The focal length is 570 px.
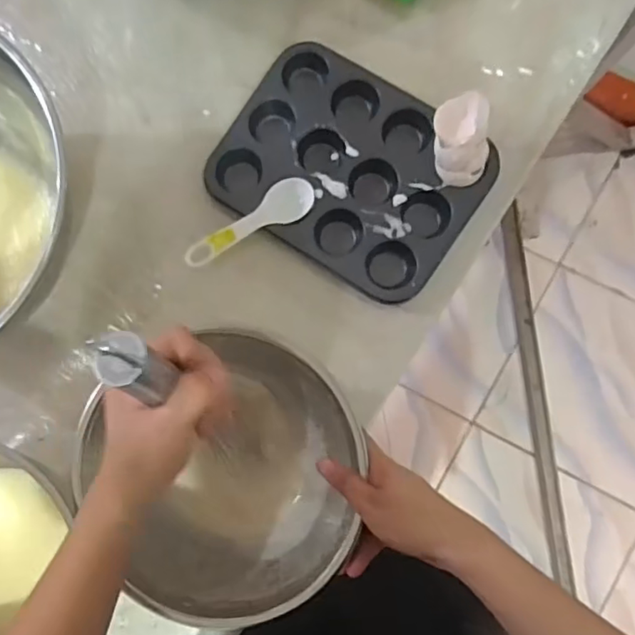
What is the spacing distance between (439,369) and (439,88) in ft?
2.540

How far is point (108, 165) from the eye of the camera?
598 millimetres

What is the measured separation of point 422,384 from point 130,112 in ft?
2.917

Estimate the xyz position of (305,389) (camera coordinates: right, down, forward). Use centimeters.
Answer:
(-1.6, 6.9, 53.2)

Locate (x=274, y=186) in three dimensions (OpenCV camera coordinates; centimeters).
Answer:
(-4.9, -12.8, 57.1)

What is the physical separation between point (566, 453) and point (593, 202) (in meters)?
0.547

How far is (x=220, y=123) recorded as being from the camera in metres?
0.616

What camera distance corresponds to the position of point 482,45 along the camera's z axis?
62.2 centimetres

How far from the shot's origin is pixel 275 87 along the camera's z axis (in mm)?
594

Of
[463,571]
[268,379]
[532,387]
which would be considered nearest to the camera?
[463,571]

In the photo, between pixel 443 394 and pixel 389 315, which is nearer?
pixel 389 315

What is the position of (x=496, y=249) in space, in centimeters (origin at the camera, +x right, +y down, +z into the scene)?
(37.5, -14.2, 133.3)

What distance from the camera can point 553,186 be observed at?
4.325 ft

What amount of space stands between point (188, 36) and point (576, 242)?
1.010m

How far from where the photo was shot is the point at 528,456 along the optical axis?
1.284 meters

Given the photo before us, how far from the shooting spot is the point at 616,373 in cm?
131.6

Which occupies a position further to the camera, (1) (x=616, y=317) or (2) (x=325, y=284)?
(1) (x=616, y=317)

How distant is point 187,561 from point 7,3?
635mm

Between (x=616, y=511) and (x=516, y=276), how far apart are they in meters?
0.536

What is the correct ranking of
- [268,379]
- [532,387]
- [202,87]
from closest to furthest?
[268,379], [202,87], [532,387]

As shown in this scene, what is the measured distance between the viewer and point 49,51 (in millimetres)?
606

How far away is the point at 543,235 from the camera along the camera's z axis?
1333mm
